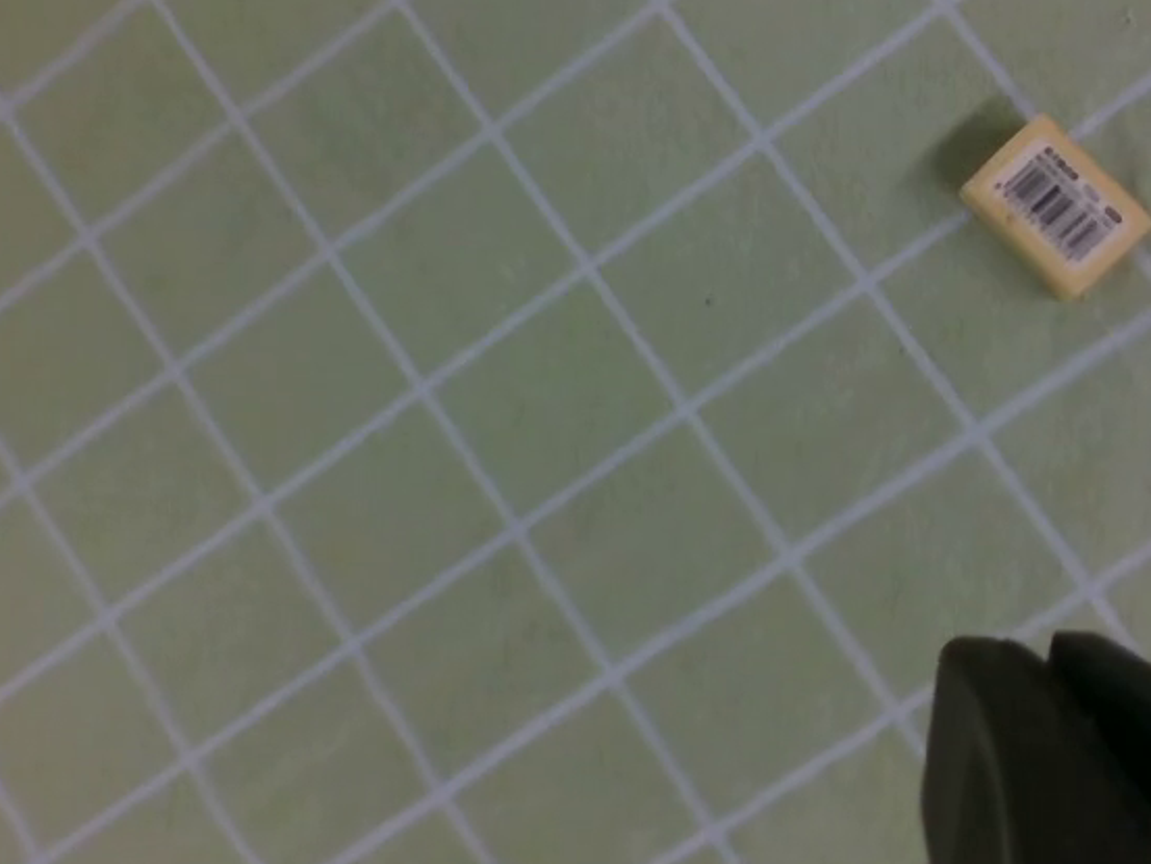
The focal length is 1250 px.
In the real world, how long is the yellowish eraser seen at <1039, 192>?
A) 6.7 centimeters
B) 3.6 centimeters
B)
